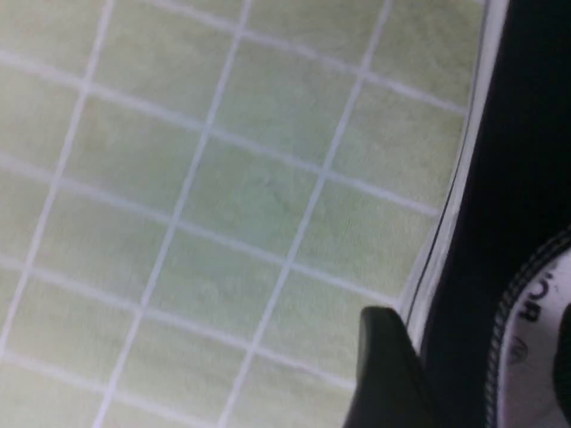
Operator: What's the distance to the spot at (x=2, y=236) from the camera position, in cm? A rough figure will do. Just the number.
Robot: 21
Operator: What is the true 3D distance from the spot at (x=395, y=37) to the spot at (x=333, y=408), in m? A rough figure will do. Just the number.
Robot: 0.15
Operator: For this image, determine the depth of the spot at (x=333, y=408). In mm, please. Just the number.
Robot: 225
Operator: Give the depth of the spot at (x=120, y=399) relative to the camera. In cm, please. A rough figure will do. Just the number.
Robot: 22
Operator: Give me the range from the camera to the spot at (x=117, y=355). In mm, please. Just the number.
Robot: 218
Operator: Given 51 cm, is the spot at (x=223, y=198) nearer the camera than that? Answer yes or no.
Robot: yes
